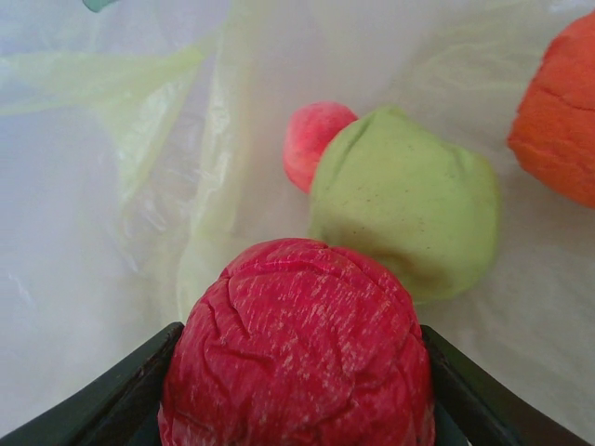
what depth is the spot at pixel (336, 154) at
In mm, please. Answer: Approx. 125 mm
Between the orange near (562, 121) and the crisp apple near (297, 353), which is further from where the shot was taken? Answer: The orange
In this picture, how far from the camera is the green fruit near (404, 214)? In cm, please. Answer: Approx. 10.8 cm
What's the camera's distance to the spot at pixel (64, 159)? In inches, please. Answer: Approx. 12.3 in
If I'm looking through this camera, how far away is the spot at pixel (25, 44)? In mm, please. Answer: Approx. 409 mm
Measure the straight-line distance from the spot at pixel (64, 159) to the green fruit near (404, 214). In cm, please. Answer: Approx. 31.3 cm
